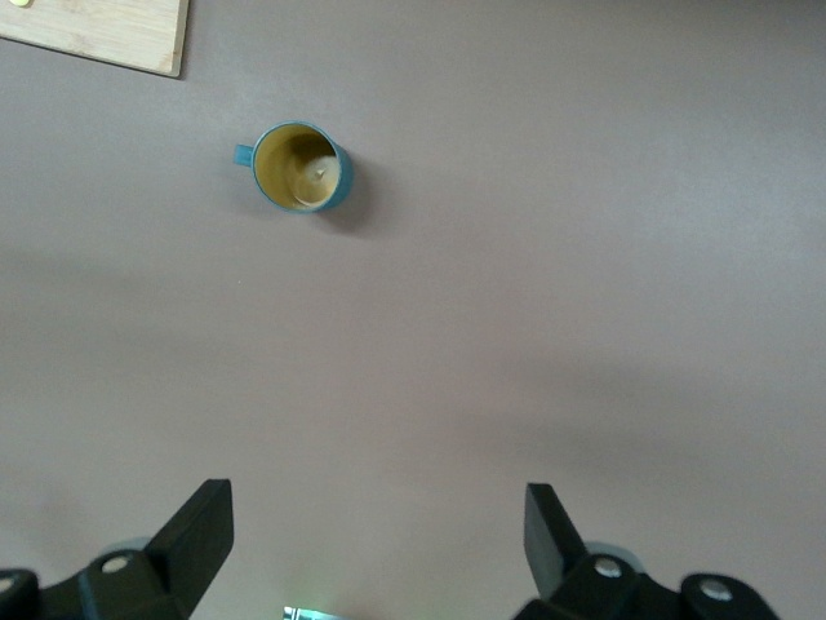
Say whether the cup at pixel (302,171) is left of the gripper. Yes.
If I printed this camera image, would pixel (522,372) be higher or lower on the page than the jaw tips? Higher.
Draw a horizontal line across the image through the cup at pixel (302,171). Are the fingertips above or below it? Below.
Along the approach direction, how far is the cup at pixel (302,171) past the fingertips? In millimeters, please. Around 403 mm.
